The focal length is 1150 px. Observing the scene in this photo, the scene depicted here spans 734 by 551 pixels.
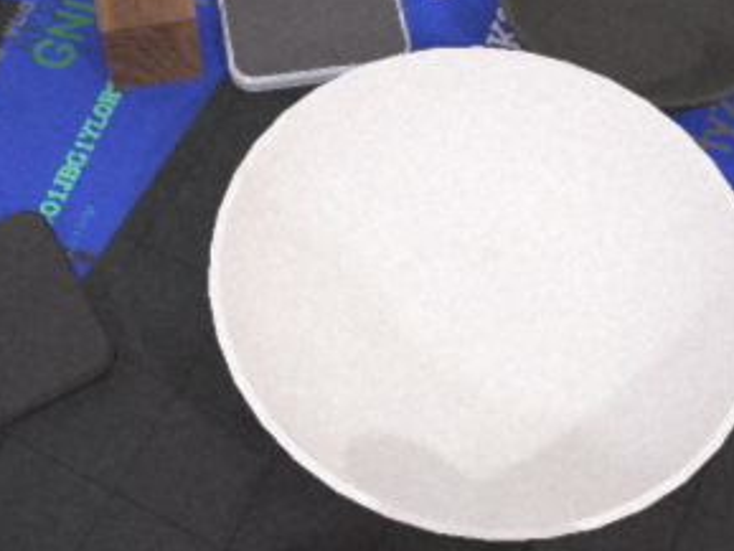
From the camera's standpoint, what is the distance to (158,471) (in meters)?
0.39

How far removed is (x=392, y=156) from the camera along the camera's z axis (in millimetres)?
424

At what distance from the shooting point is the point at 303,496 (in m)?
0.39

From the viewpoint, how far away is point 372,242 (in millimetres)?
425

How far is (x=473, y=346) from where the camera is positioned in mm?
410

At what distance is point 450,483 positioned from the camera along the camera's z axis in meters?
0.38

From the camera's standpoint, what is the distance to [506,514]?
1.167 feet
